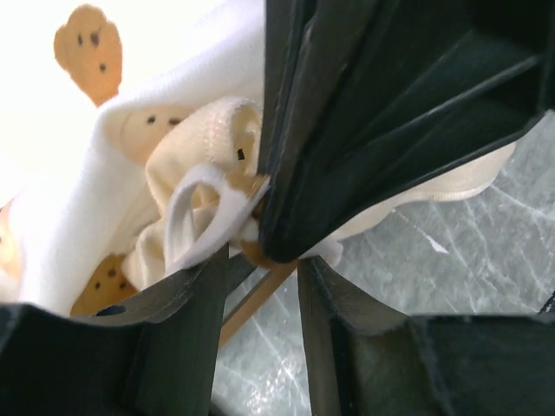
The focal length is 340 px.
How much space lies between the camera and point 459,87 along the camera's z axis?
0.234ft

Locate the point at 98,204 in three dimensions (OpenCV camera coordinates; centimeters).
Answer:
(-6.6, -0.2, 12.6)

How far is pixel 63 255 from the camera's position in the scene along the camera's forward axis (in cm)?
12.2

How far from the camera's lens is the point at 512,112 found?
0.081m

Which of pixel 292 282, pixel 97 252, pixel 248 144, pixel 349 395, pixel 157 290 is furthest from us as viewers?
pixel 292 282

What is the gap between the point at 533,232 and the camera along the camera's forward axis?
1.069 ft

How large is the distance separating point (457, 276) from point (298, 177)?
12.01 inches

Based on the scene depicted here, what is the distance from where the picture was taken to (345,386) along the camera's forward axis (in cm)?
5.7

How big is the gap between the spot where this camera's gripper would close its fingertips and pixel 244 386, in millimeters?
224

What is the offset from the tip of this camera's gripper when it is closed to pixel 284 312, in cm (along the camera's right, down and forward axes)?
(1.4, 7.9, 17.1)

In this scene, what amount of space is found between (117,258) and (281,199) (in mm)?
98

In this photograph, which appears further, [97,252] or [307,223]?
[97,252]

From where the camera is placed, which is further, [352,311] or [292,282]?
[292,282]

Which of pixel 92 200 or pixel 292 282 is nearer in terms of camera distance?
pixel 92 200

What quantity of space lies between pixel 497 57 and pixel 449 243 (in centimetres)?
29.2

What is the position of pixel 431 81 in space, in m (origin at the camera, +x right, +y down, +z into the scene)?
(0.033, -0.027, 0.071)

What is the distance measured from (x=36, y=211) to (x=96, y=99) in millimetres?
50

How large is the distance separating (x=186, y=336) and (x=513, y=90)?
95mm

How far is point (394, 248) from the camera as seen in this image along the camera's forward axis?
0.325 m

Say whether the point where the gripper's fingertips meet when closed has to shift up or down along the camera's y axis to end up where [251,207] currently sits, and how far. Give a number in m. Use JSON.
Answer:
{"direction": "up", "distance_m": 0.018}

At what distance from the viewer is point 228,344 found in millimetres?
319

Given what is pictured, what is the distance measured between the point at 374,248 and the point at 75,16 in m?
0.282

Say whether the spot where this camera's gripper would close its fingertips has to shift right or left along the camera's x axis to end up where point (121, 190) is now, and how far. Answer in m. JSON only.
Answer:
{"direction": "left", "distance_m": 0.053}

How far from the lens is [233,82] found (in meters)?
0.108

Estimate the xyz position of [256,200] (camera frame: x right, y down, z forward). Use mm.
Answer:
(-5, -3, 91)

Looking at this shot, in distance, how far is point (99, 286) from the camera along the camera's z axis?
0.479 ft

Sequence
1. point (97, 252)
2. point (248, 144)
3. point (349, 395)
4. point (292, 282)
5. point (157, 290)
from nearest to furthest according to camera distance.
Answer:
point (349, 395) < point (157, 290) < point (248, 144) < point (97, 252) < point (292, 282)
